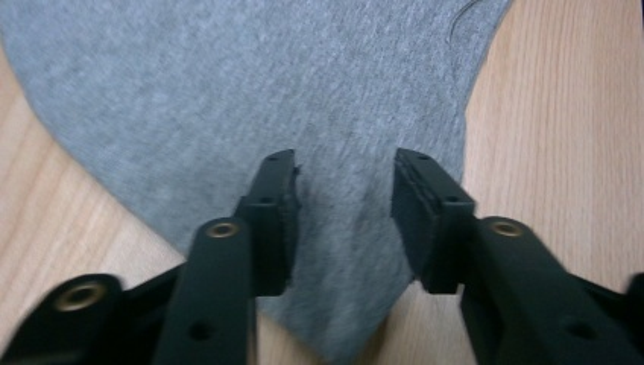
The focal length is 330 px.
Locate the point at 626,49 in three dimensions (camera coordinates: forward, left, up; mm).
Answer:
(152, -141, 62)

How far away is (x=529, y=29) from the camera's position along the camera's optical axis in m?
0.15

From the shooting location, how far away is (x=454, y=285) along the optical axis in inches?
3.07

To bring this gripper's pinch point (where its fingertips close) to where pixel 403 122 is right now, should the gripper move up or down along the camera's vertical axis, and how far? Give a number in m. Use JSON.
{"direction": "up", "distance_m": 0.024}

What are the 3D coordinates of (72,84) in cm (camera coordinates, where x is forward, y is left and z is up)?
(13.0, 9.9, 3.9)

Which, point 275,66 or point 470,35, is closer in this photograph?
point 275,66

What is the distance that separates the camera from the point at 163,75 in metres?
0.13

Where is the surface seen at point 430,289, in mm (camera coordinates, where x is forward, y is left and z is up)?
(78, -26, -25)

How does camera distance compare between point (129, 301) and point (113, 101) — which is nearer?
point (129, 301)

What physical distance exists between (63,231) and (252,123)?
7.3cm

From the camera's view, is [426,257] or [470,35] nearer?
[426,257]

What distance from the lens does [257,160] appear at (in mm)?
112

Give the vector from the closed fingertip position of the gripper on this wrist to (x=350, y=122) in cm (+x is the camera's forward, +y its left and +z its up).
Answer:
(0.5, 0.0, 2.3)

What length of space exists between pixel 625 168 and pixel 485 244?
11.0cm

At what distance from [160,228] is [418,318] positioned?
9.1 centimetres

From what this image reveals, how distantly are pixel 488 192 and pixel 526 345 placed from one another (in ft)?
0.27

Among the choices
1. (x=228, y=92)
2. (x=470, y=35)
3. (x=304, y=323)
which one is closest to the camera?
(x=304, y=323)

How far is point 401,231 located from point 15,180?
13.4 cm

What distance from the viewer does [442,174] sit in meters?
0.08

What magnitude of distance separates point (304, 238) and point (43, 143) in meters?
0.10

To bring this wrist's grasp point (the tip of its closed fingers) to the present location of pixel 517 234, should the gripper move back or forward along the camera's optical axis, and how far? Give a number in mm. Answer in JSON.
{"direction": "back", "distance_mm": 44}

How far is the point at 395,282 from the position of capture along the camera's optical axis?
0.320 ft

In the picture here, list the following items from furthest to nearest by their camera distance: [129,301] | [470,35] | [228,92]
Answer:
[470,35] → [228,92] → [129,301]

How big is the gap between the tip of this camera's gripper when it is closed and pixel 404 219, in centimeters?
2.6

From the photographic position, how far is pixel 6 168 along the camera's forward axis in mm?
117

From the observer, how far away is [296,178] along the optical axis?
109mm

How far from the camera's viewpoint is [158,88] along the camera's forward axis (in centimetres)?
13.0
